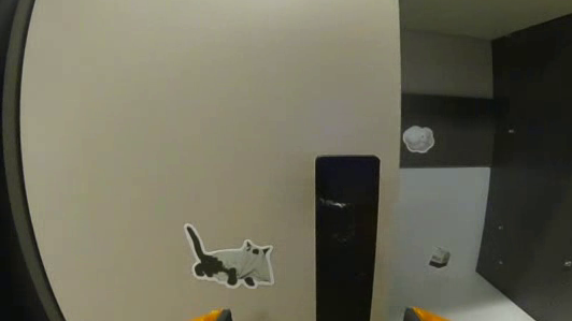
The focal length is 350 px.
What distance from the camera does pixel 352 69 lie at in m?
0.184

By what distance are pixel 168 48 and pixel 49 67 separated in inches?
3.50

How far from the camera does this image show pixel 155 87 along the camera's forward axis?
0.605ft

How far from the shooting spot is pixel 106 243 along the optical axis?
7.74 inches

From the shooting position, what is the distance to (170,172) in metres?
0.191

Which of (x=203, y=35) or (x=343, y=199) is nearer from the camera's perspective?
(x=343, y=199)

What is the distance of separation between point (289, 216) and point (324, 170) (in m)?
0.053

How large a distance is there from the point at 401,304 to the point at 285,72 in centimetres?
42.3

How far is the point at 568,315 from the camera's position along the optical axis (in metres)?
0.254

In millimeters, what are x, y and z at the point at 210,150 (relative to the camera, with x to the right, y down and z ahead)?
(-43, -6, 190)

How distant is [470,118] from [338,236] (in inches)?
16.35

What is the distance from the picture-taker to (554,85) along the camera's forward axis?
0.308 m

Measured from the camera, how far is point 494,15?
33.0 centimetres

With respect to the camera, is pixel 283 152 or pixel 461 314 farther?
pixel 461 314

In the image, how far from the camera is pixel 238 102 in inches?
7.33

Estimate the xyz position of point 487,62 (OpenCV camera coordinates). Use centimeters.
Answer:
(31.0, -17.6, 44.9)

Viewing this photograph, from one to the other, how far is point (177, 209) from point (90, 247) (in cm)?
7.5

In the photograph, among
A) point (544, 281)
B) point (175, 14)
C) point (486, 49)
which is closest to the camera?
point (175, 14)

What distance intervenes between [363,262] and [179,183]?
0.372ft

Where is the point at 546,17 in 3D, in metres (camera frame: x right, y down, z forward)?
(0.307, -0.201, 0.291)

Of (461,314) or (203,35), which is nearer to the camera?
(203,35)

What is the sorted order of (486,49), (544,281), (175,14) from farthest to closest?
(486,49) > (544,281) > (175,14)

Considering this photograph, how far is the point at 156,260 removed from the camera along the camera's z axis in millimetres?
198
